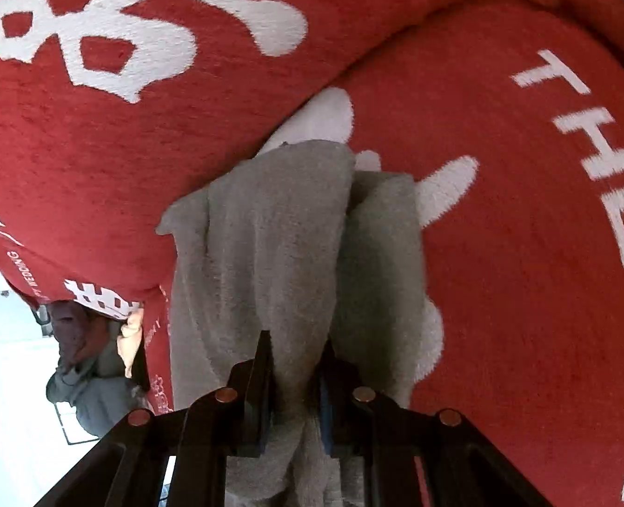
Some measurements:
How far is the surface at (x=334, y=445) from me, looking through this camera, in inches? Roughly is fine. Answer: 3 inches
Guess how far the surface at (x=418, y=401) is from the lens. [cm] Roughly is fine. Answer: 11 centimetres
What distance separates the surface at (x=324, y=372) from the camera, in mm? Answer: 95 millimetres
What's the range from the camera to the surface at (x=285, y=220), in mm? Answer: 124 millimetres
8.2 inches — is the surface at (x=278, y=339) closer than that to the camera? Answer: yes
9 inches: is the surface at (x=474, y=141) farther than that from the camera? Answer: no
